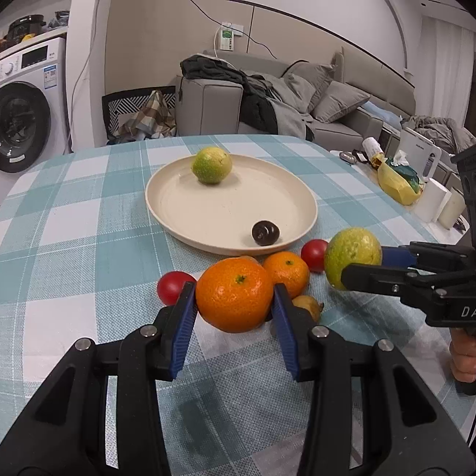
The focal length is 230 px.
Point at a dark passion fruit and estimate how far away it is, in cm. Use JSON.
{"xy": [265, 232], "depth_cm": 20.8}
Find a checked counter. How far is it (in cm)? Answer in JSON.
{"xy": [69, 234], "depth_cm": 19.9}
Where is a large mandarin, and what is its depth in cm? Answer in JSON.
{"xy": [234, 294], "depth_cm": 10.0}
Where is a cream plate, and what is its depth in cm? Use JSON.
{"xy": [182, 216], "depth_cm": 23.8}
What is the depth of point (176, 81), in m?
1.304
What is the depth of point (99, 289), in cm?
16.0
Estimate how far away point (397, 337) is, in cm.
15.2
